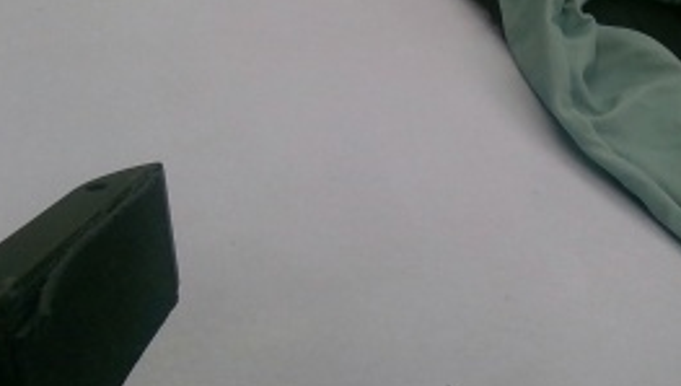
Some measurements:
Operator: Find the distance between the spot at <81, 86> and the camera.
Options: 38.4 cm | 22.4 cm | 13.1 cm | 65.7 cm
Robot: 22.4 cm
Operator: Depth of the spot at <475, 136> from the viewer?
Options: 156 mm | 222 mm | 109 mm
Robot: 222 mm
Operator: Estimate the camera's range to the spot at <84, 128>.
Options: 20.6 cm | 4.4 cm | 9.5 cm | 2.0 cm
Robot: 20.6 cm
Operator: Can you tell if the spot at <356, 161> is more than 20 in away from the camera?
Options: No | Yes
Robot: No
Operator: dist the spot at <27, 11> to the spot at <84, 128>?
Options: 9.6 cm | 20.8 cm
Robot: 9.6 cm
